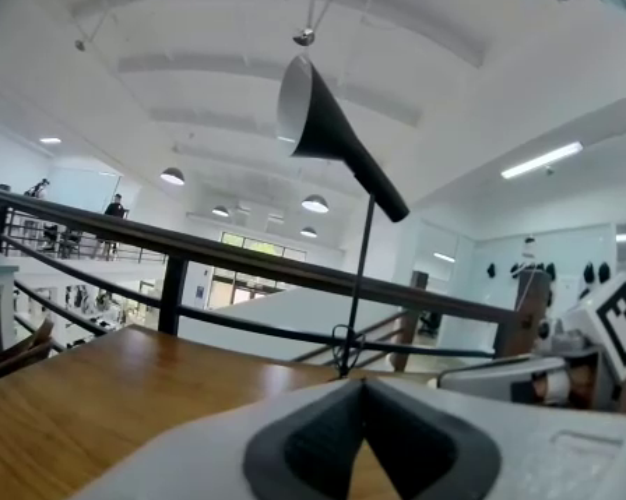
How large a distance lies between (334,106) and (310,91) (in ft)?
0.168

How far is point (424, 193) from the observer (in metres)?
2.379

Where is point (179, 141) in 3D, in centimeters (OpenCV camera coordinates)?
(-342.1, -274.9, 488.6)

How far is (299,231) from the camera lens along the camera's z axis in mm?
6782

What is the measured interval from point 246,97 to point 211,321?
4258 millimetres

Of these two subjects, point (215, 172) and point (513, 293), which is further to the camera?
point (215, 172)

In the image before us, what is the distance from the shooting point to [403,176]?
3254mm

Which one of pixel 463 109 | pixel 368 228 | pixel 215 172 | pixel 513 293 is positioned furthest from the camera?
pixel 215 172

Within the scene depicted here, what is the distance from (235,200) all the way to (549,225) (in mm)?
7664

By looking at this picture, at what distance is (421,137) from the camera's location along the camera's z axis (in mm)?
2886

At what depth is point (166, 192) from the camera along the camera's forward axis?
5640 millimetres

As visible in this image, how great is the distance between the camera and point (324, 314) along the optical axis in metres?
2.238

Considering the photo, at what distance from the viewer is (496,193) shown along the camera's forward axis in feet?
10.013

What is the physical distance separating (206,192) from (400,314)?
6536 millimetres

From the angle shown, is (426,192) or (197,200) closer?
(426,192)

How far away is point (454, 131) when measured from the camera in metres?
1.930

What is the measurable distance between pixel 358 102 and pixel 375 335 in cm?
349.8

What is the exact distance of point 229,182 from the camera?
6307 millimetres

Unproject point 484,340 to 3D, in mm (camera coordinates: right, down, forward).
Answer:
(2797, 1467, 2578)

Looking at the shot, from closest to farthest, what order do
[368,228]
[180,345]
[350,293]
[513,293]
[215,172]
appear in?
[368,228] → [180,345] → [350,293] → [513,293] → [215,172]

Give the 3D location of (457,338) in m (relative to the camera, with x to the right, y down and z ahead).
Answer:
(2.731, 1.683, 3.211)

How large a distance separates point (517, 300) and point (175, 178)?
17.966ft
